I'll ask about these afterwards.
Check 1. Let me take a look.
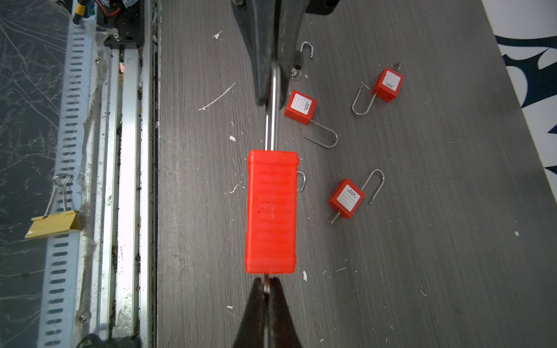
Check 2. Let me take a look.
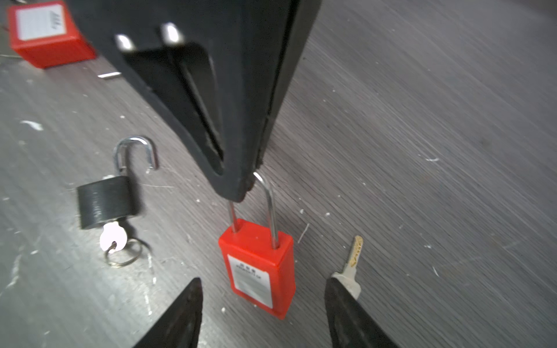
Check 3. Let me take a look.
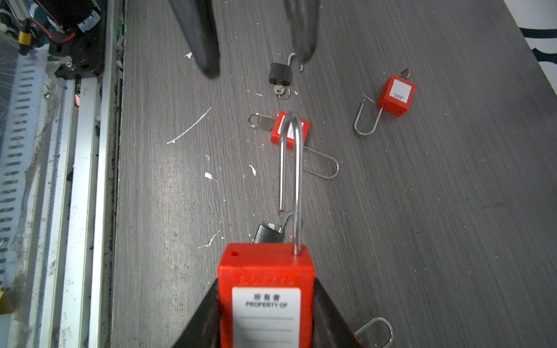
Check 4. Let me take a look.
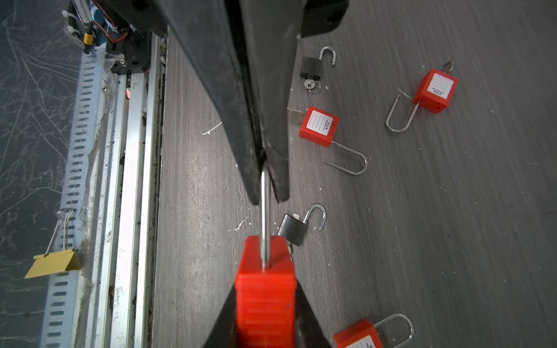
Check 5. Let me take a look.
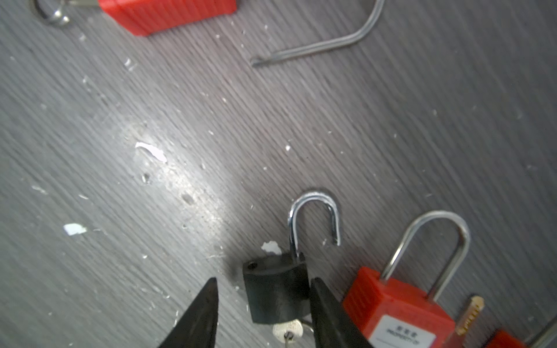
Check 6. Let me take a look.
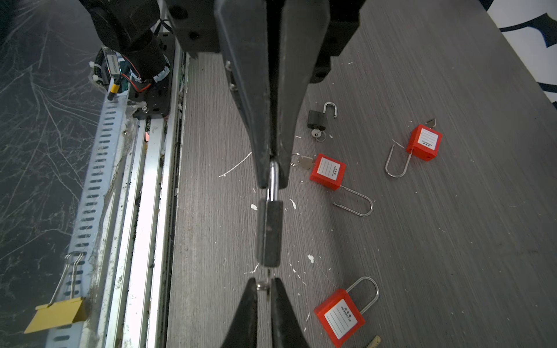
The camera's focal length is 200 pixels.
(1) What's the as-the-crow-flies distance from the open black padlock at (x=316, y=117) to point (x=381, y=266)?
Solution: 9.3 in.
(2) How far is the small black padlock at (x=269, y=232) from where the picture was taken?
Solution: 3.5 in.
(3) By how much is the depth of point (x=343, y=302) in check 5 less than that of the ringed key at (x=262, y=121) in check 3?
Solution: 7.2 in.
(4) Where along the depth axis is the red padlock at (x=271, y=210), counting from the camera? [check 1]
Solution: 3.0 in.
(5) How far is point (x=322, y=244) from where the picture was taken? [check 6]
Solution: 11.0 in.
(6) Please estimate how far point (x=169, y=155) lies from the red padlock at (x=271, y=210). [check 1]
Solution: 11.1 in.
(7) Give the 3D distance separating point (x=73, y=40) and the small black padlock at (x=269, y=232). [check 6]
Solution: 23.2 in.
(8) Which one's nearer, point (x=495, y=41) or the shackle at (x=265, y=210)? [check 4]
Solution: The shackle at (x=265, y=210).
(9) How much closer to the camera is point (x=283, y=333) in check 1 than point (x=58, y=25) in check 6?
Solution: 14.1 in.
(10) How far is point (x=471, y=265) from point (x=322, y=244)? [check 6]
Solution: 8.3 in.
